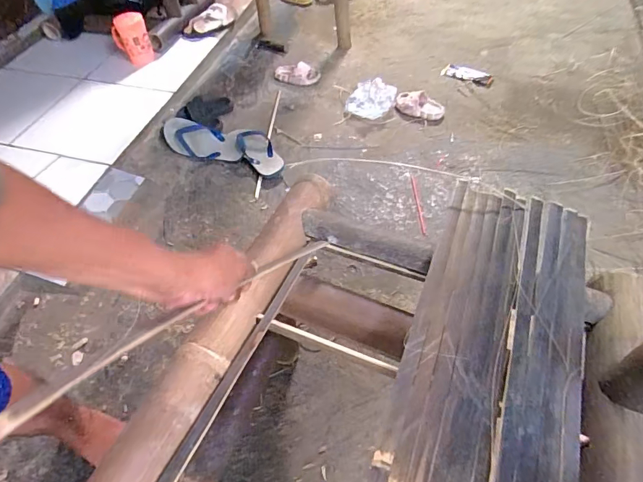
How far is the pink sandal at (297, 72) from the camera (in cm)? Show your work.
Endpoints: (274, 70), (320, 76)
Actual size ≈ 17.7 cm
Size in the image = √((320 − 274)² + (76 − 70)²) = 46 px
Focal length ≈ 410 px
Depth = focal length × actual size / size in the image = 410 × 17.7 / 46 = 157.8 cm
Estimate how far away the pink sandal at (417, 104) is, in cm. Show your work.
Endpoints: (395, 100), (445, 110)
Actual size ≈ 17.8 cm
Size in the image = √((445 − 395)² + (110 − 100)²) = 51 px
Depth = focal length × actual size / size in the image = 410 × 17.8 / 51 = 143.1 cm
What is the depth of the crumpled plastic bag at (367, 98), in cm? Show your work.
Endpoints: (346, 101), (395, 101)
Actual size ≈ 17.5 cm
Size in the image = 395 − 346 = 49 px
Depth = focal length × actual size / size in the image = 410 × 17.5 / 49 = 146.4 cm
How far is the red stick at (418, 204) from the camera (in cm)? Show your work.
Endpoints: (411, 173), (424, 236)
Actual size ≈ 18.5 cm
Size in the image = √((424 − 411)² + (236 − 173)²) = 64 px
Depth = focal length × actual size / size in the image = 410 × 18.5 / 64 = 118.5 cm
